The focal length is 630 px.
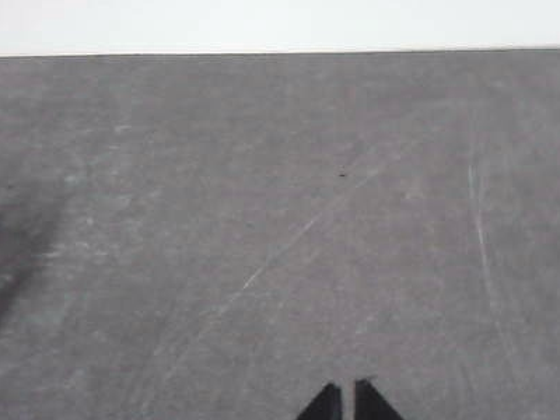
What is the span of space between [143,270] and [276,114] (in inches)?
9.39

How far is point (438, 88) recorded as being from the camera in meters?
0.601

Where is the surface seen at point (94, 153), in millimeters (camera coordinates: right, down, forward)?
(-135, -41, 486)

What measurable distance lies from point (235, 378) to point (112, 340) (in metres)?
0.066

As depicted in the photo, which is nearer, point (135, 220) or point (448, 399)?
point (448, 399)

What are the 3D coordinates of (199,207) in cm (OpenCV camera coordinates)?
(-5.1, -0.1, 41.5)

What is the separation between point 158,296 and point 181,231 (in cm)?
6.2

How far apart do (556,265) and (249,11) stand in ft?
1.453

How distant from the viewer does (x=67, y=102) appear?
0.575 metres

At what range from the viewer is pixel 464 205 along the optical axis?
411mm

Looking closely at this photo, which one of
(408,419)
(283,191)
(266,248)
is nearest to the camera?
(408,419)

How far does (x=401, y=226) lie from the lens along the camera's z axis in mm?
390

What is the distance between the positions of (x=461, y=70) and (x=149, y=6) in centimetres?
32.3

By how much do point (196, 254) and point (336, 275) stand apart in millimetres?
83

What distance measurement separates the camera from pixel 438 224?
39.0 centimetres

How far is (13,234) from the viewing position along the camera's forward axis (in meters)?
0.393

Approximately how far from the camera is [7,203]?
42.3cm

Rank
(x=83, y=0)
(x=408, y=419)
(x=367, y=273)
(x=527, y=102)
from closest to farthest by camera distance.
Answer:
(x=408, y=419) → (x=367, y=273) → (x=527, y=102) → (x=83, y=0)

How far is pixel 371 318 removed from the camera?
0.315m

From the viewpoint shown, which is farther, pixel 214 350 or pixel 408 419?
pixel 214 350

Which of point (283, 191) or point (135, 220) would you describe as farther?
point (283, 191)

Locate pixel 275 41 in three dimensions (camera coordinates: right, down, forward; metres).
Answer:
(-0.004, -0.178, 0.688)

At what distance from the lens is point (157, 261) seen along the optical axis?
1.193 ft
